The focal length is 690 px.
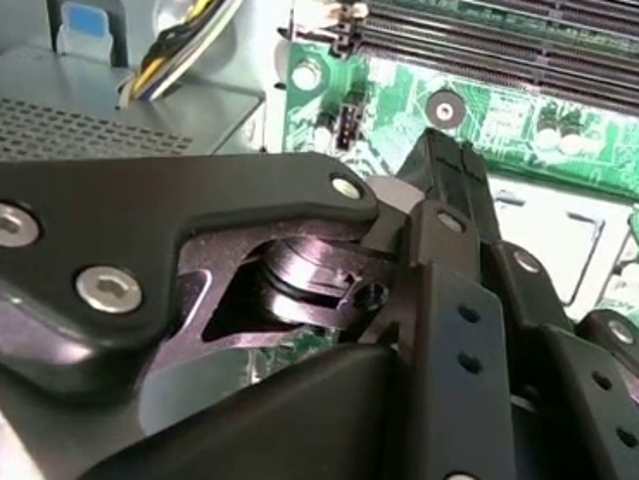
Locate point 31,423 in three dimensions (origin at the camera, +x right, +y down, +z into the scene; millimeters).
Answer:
(-29, 19, 71)

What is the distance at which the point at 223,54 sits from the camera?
230 mm

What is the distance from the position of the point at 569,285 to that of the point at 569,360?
0.13m

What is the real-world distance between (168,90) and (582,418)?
0.18 metres

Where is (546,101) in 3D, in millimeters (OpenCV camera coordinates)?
(67, -41, 200)

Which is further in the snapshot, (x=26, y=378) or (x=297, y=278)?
(x=297, y=278)

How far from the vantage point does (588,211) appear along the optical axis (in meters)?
0.21

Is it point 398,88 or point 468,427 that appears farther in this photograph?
point 398,88

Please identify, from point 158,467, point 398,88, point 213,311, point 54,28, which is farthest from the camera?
point 54,28

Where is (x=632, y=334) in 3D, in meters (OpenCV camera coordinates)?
(0.061, 0.018, 0.126)

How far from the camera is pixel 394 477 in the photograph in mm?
69

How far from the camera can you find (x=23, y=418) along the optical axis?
7.1cm

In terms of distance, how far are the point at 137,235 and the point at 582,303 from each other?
0.18 meters

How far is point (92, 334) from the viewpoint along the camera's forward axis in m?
0.07

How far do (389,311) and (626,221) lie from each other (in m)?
0.13

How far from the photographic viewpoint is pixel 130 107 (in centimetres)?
21.7

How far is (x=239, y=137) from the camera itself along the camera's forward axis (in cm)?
21.6

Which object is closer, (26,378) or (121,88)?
(26,378)

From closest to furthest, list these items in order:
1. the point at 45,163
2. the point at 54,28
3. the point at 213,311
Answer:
the point at 45,163 → the point at 213,311 → the point at 54,28

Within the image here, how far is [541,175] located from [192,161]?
0.14 metres

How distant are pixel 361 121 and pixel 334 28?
3.3cm

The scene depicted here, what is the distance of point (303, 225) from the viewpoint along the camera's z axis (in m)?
0.11

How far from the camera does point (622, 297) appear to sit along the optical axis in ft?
0.74
